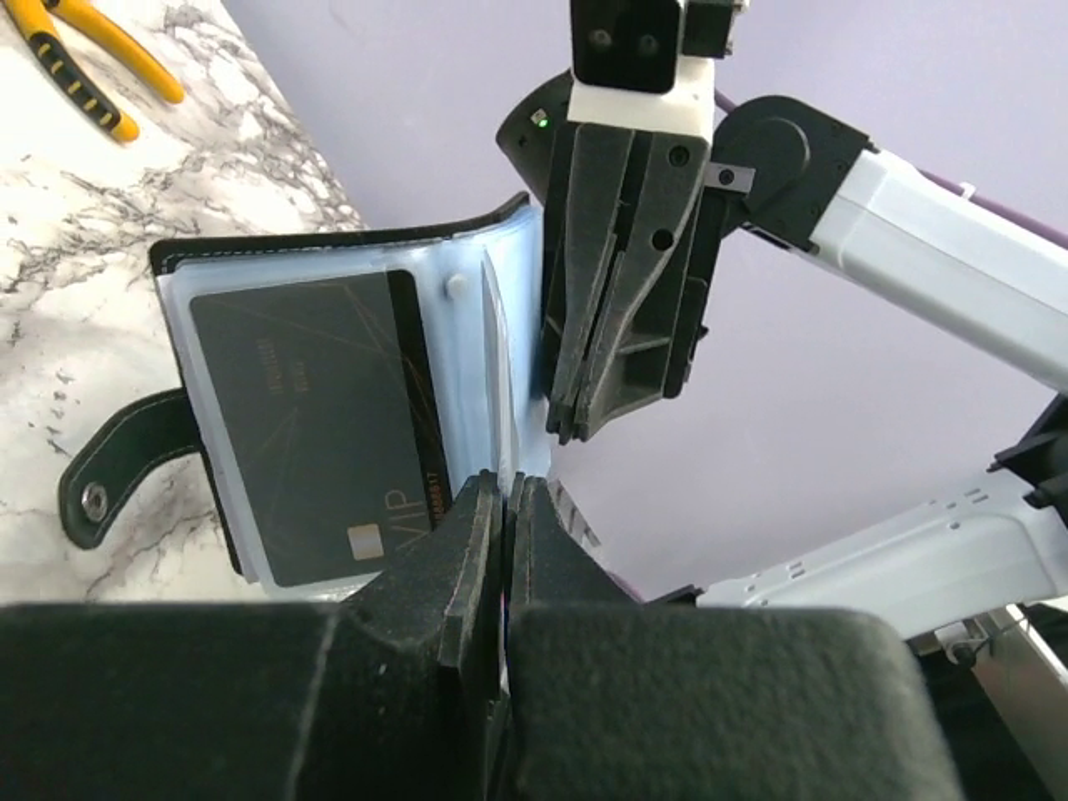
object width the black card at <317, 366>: 2.1 inches
